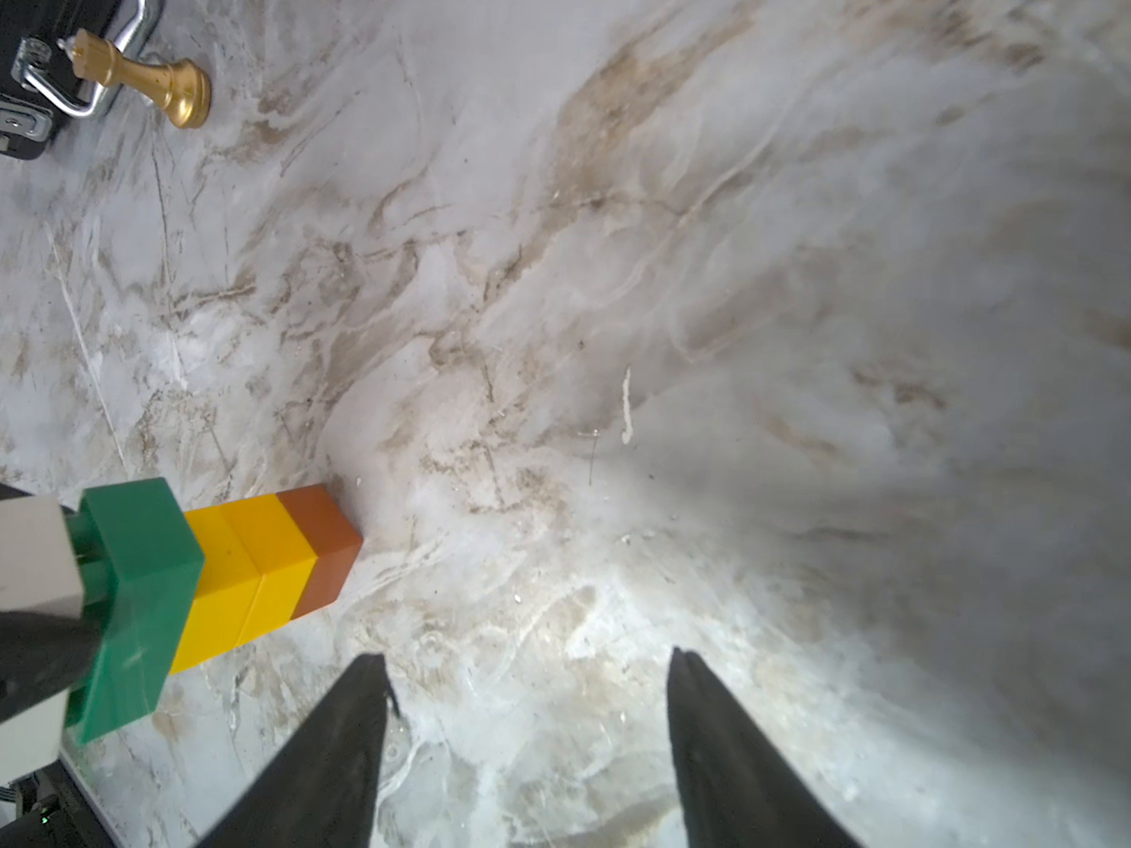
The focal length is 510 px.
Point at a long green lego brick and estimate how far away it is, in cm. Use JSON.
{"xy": [135, 544], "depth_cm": 13.2}
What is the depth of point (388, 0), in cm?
17.7
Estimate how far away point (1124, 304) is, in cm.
8.5
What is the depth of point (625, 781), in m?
0.136
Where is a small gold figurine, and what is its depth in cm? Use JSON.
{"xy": [176, 86], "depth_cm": 23.3}
